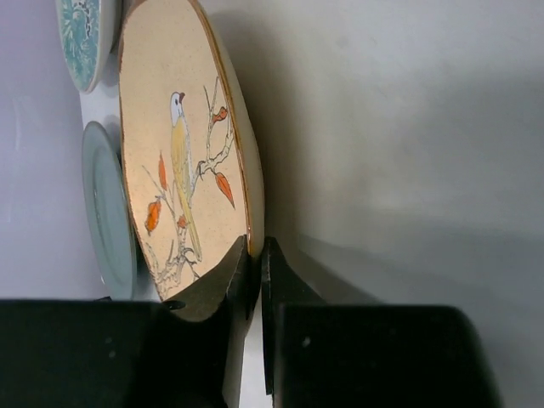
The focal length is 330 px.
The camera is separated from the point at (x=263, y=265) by 4.6 inches.
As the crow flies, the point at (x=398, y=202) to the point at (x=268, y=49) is 3.7 inches.
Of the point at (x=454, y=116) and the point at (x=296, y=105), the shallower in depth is the point at (x=454, y=116).
